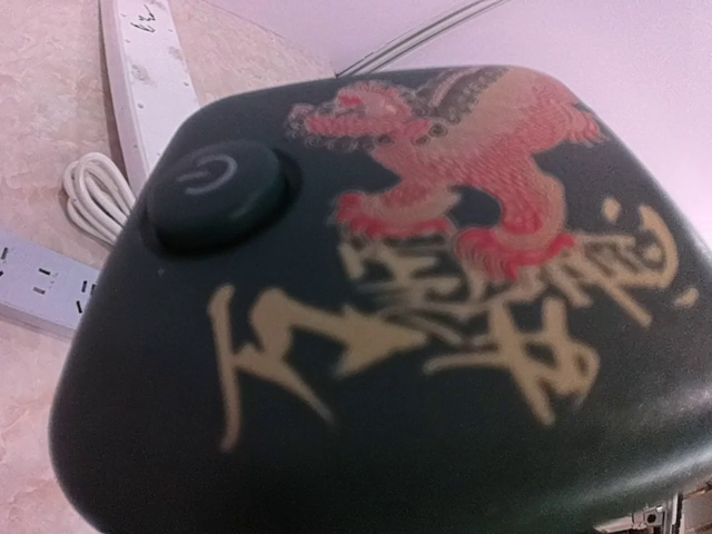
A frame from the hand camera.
the point at [324, 75] depth value: 28 inches.
spatial distance the point at [324, 75] to the point at [247, 52]: 9 inches.
the point at [217, 40] distance from lens: 18 inches.
distance camera to the point at [247, 52]: 20 inches.
camera depth of the point at [126, 35]: 11 inches.
lens-to-point at [504, 32] distance: 26 inches.
the point at [91, 40] distance to camera: 11 inches.
sensor-to-point at [684, 149] distance: 21 inches.
